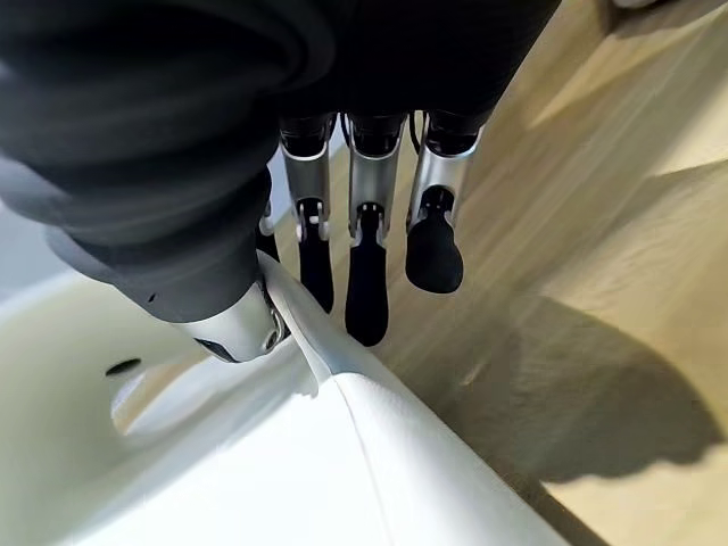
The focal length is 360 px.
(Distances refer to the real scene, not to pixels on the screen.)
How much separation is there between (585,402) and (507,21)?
0.135 meters

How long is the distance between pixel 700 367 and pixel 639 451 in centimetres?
3.6

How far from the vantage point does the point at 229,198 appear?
0.067 metres

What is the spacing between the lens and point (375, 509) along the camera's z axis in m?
0.087

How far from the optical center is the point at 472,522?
0.072 m

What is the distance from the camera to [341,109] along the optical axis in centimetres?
7.8

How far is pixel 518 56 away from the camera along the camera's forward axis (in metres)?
0.070

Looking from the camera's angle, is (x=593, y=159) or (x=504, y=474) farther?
(x=593, y=159)

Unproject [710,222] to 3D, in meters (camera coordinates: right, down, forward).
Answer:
(0.150, -0.028, 0.147)

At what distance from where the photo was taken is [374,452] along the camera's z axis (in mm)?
84

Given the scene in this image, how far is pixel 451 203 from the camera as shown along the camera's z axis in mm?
125

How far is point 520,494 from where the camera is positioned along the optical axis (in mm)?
136

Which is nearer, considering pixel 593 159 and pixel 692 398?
pixel 692 398

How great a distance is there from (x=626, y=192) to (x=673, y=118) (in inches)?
2.04

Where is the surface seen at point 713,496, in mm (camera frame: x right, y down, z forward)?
(108, 61, 103)

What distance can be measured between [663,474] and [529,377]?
0.177 feet

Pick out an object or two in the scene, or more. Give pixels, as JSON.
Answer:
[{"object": "cream slipper", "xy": [226, 455]}]

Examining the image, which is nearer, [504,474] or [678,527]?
[678,527]
